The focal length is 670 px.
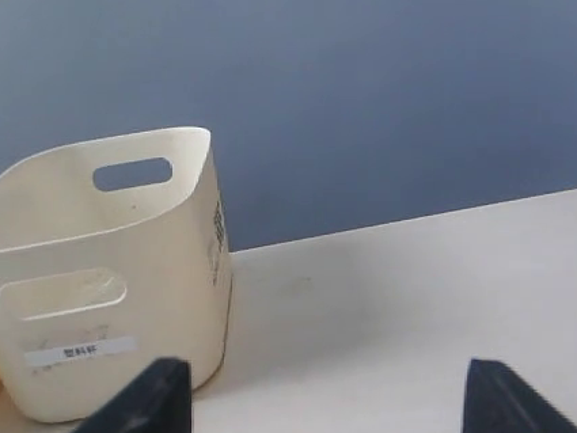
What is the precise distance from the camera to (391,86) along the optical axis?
3.095ft

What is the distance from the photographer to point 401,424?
0.42 meters

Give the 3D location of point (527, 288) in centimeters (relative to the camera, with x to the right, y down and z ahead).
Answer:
(19.4, 5.8, 53.2)

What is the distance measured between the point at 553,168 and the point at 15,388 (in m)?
0.80

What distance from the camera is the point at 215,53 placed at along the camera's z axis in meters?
0.93

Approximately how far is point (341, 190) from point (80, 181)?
44.6cm

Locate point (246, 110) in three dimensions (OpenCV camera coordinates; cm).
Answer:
(-5.9, -15.0, 95.8)

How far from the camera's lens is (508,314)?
503mm

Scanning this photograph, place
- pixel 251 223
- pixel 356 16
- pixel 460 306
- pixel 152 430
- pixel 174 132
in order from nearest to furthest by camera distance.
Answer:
1. pixel 152 430
2. pixel 460 306
3. pixel 174 132
4. pixel 356 16
5. pixel 251 223

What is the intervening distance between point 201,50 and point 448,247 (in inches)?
18.88

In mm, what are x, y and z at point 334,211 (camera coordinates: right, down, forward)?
(70, -8, 1016)

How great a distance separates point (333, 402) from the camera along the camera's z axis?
448 millimetres

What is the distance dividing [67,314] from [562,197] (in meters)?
0.49

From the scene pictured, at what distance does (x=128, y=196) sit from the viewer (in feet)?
2.17

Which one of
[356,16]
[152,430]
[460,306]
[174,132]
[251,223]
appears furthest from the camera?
[251,223]

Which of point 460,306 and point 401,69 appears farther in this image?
point 401,69

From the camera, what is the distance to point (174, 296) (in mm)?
455

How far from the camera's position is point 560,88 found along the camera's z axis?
942 millimetres

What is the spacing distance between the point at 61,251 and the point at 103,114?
57.9cm

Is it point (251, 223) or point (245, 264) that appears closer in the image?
point (245, 264)

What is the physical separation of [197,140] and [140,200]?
0.09m

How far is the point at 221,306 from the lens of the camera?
0.54 metres

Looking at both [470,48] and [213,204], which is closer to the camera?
[213,204]
